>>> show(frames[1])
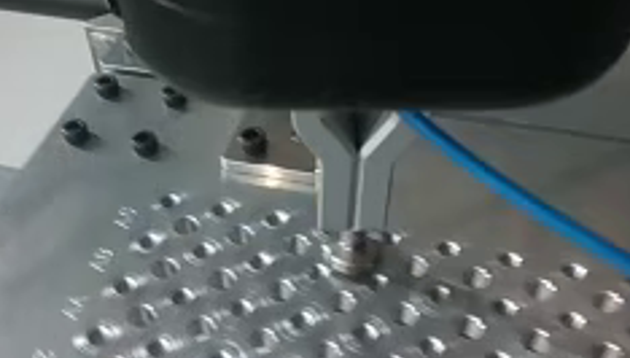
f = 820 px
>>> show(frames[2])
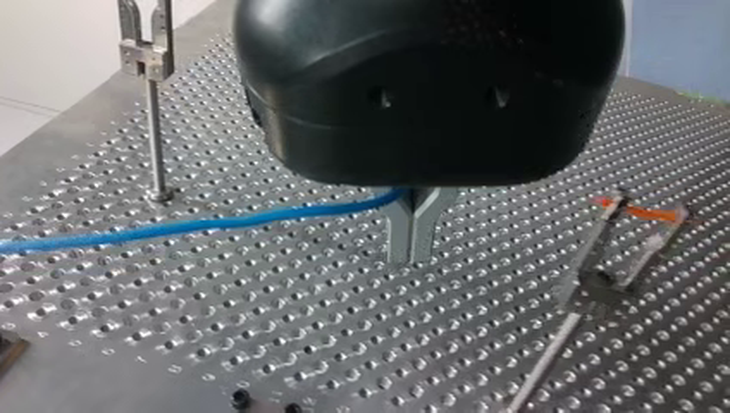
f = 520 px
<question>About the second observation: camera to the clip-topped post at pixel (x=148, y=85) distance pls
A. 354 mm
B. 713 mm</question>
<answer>A</answer>
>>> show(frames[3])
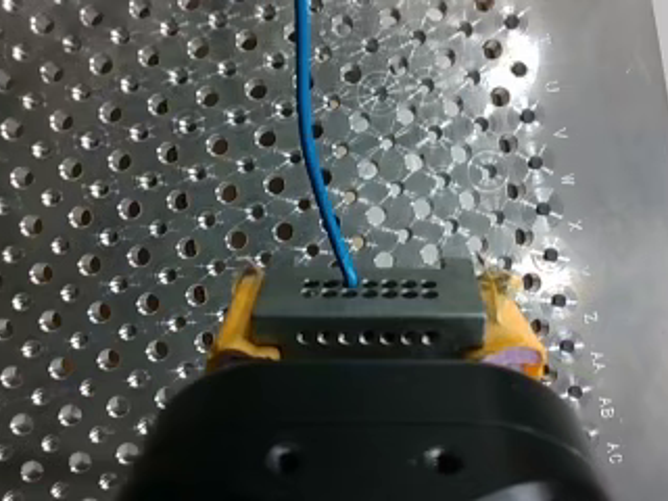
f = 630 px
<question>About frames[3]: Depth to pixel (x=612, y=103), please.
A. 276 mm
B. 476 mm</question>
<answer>A</answer>
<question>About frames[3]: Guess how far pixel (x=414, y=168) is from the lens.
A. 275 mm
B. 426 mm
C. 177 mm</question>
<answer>A</answer>
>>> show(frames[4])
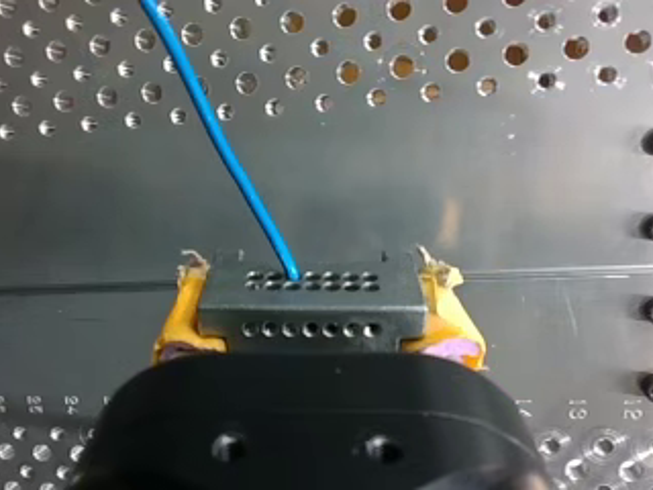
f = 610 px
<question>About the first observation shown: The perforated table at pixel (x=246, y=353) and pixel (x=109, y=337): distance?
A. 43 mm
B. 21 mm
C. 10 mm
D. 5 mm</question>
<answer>A</answer>
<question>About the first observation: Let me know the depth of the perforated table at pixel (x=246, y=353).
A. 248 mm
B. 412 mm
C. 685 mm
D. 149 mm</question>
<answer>A</answer>
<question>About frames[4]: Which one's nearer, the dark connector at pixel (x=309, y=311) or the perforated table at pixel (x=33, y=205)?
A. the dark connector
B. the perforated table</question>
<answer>A</answer>
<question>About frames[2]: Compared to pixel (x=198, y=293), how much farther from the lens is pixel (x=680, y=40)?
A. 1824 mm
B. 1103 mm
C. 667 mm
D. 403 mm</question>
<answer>C</answer>
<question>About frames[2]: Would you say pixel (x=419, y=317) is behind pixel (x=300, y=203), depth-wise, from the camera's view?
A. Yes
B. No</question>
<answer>B</answer>
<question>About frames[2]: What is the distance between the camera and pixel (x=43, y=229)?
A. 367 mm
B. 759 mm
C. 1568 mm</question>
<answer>A</answer>
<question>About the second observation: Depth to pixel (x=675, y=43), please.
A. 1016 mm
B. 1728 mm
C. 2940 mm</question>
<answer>A</answer>
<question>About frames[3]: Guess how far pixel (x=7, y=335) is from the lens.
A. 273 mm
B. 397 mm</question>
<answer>A</answer>
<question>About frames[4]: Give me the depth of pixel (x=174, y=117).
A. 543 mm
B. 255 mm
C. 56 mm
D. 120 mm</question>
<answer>B</answer>
